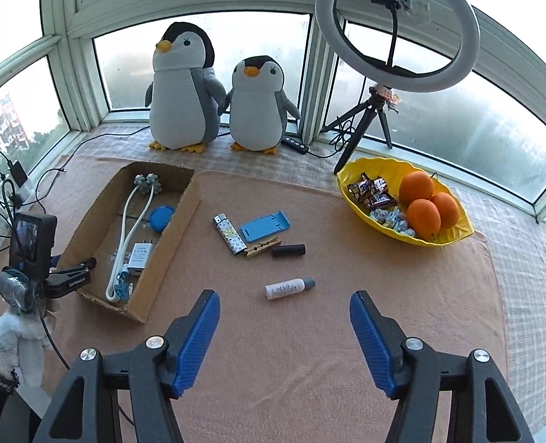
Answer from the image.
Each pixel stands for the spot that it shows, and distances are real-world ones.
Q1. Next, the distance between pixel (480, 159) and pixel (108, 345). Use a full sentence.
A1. The 3D distance between pixel (480, 159) and pixel (108, 345) comes to 0.943 metres.

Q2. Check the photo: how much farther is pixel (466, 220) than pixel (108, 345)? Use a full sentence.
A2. The front-to-back separation from pixel (108, 345) back to pixel (466, 220) is 0.123 metres.

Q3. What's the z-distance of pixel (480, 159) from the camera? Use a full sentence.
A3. Pixel (480, 159) is at a depth of 0.506 metres.

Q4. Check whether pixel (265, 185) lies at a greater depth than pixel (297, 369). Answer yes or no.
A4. Yes.

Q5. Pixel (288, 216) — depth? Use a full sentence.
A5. Pixel (288, 216) is at a depth of 0.430 metres.

